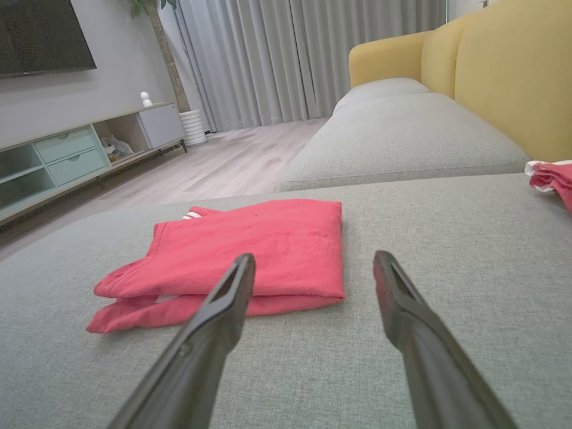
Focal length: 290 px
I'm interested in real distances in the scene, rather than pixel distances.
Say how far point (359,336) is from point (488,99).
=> Close to 979 millimetres.
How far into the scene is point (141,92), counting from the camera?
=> Point (141,92) sits about 3062 millimetres away.
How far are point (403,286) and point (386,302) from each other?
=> Looks like 7 millimetres.
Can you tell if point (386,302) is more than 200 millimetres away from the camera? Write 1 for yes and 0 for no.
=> 0
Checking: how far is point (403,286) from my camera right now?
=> Its depth is about 86 millimetres.
